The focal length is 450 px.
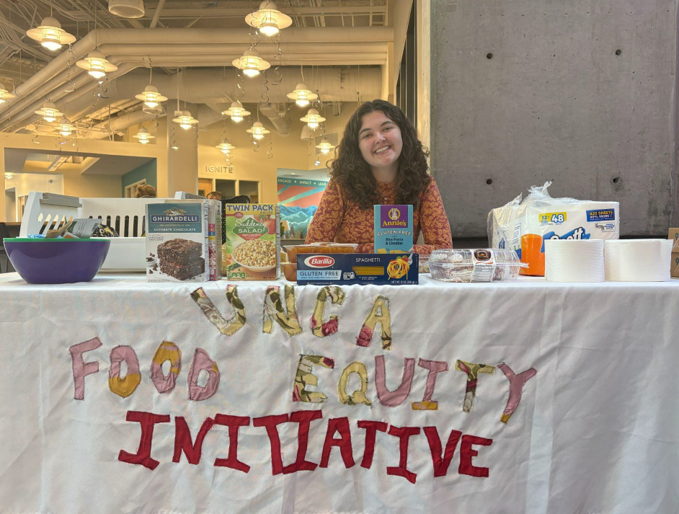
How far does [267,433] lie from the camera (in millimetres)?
1182

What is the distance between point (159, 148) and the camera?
12.7 meters

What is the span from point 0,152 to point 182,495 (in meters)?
13.4

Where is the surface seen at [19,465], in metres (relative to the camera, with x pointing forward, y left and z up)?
(1.20, 0.84, -0.55)

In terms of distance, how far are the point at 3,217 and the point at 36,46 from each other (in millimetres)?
4519

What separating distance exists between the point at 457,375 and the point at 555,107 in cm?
189

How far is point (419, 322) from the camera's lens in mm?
1177

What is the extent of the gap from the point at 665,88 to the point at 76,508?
10.2 feet

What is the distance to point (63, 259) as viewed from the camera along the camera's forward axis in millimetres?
1302

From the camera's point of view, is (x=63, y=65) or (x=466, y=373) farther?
(x=63, y=65)

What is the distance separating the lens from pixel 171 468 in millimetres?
1187

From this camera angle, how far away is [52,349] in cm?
121

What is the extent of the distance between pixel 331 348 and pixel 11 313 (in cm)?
85

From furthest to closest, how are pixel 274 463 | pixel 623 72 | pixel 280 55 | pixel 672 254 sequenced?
pixel 280 55 > pixel 623 72 > pixel 672 254 > pixel 274 463

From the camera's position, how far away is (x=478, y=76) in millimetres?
2449

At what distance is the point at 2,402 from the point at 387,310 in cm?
104

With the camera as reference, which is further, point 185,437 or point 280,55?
point 280,55

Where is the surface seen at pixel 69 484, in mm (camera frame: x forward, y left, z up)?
(1189, 705, -594)

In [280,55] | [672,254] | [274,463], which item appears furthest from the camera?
[280,55]

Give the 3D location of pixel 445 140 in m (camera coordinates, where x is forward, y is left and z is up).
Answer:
(2.50, -0.60, 0.65)

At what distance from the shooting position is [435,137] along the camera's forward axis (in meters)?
2.50

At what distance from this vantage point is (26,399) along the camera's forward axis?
1.20 metres

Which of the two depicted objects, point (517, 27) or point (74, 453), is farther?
point (517, 27)
